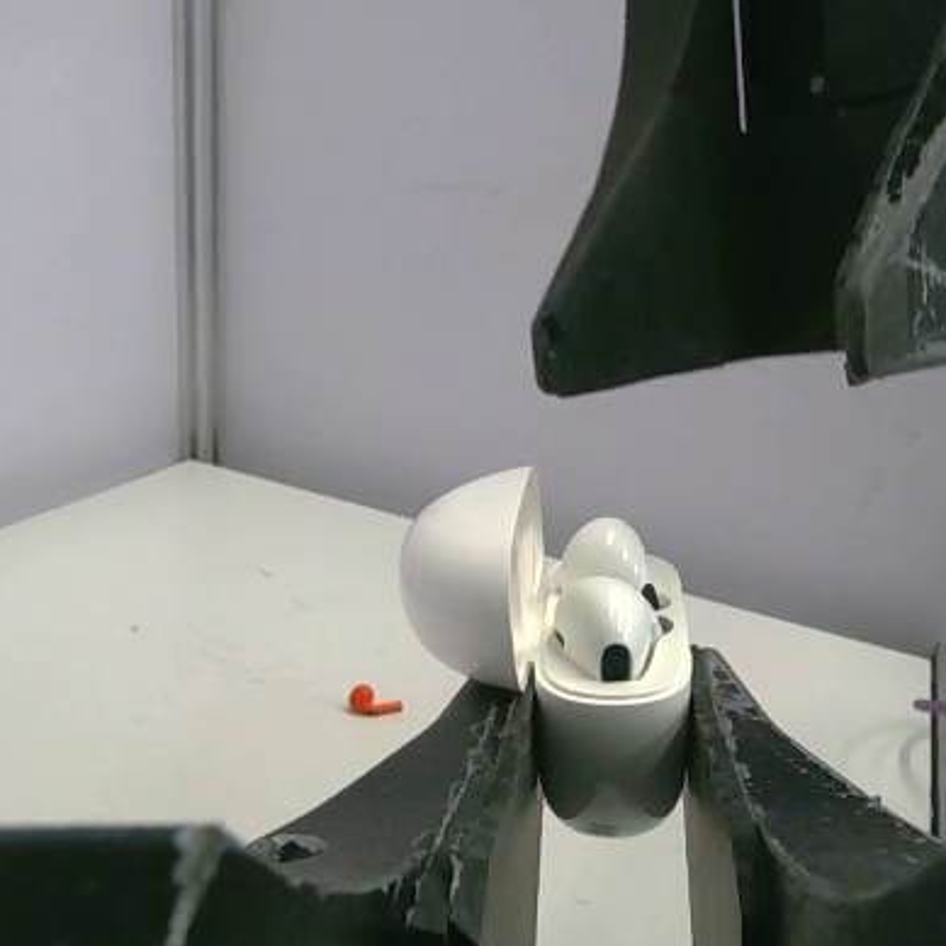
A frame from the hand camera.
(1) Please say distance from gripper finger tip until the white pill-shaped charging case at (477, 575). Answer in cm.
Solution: Roughly 3.9 cm
